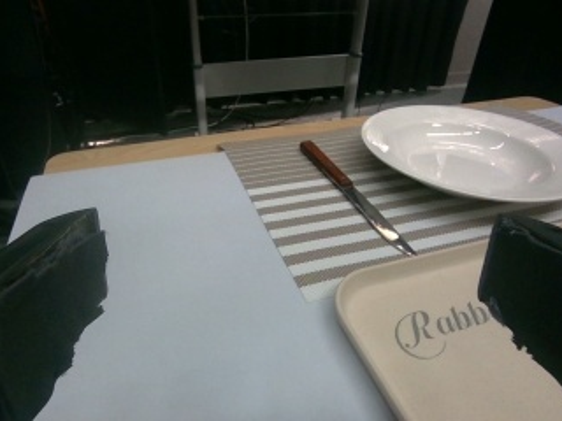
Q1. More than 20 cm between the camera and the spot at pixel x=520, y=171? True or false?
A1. True

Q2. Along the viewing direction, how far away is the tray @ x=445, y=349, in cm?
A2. 22.9

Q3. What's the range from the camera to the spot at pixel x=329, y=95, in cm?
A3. 243.5

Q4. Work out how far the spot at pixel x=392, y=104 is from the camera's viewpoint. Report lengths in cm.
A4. 246.4

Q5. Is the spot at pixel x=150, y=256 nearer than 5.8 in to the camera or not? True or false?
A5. False

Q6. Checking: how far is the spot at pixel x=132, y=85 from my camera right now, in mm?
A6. 1599

